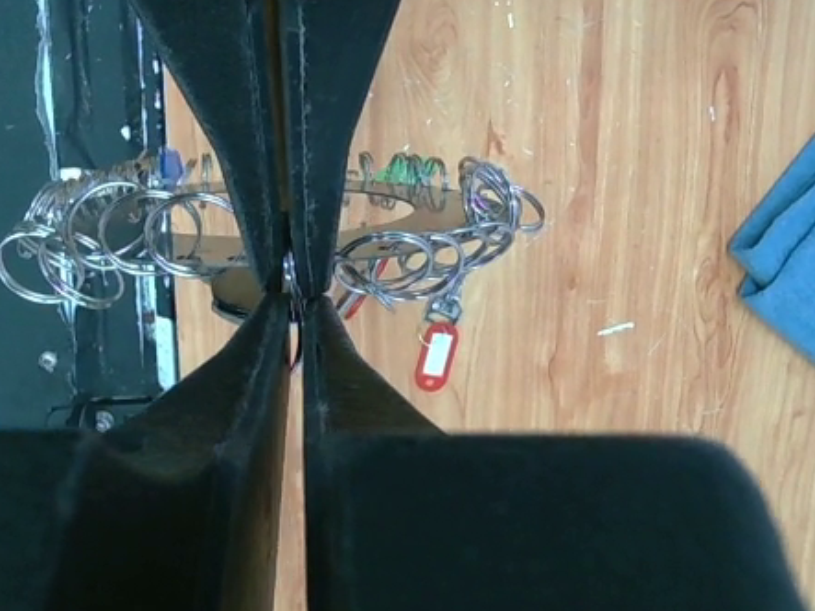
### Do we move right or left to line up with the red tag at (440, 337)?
Right.

